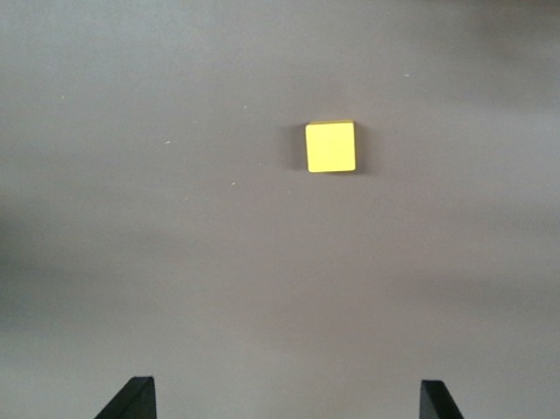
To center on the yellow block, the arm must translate right.
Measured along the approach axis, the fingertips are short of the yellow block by three hundred seventeen millimetres.
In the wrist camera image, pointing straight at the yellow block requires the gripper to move up.
